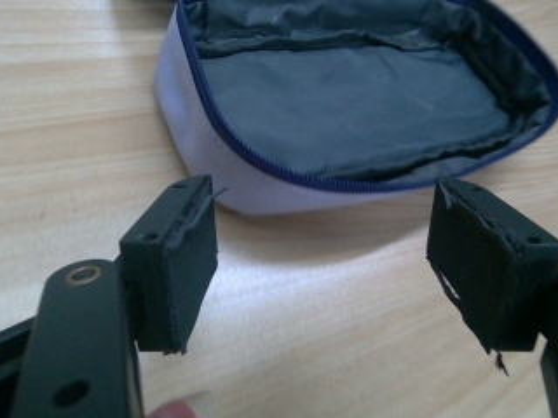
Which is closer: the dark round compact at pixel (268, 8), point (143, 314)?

There isn't a dark round compact in this view.

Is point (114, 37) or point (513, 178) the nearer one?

point (114, 37)

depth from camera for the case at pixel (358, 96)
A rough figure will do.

approximately 21 centimetres

